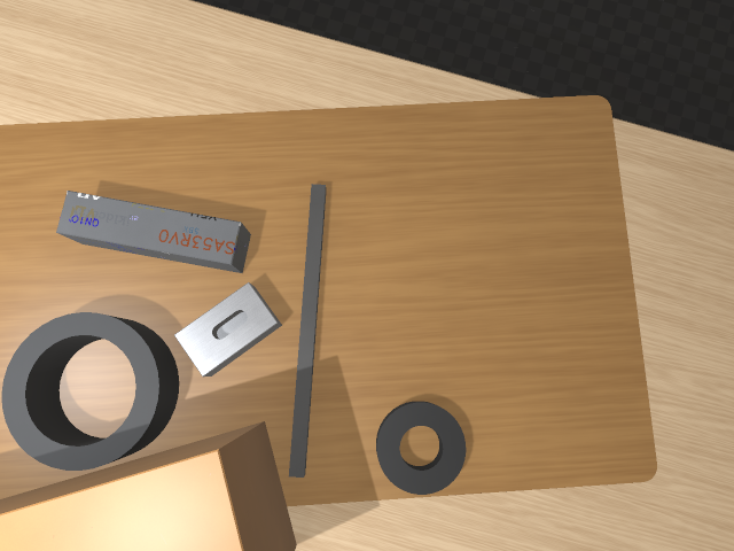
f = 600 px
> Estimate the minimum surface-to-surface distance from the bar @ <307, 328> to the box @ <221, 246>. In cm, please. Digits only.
4.7
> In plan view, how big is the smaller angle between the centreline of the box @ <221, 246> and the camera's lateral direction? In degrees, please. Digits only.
10
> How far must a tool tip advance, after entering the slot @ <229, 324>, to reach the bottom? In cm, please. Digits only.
1.6
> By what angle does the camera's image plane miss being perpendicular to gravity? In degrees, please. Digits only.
9
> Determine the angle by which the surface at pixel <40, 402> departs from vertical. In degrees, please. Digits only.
0
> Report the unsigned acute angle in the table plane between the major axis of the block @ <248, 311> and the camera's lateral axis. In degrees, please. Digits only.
36
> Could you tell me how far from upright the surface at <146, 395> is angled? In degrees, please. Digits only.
90
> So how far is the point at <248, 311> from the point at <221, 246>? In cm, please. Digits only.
5.2
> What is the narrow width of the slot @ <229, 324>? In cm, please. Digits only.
1.1
